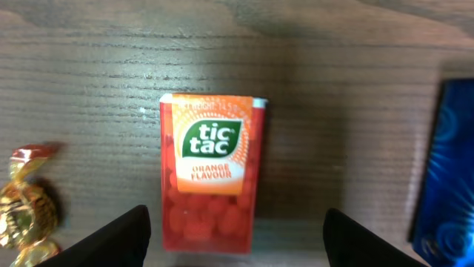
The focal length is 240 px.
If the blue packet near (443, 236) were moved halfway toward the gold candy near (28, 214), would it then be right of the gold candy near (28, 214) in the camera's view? Yes.
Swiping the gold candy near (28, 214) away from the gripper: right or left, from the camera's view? Left.
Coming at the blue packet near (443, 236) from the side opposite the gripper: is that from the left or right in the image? Right.
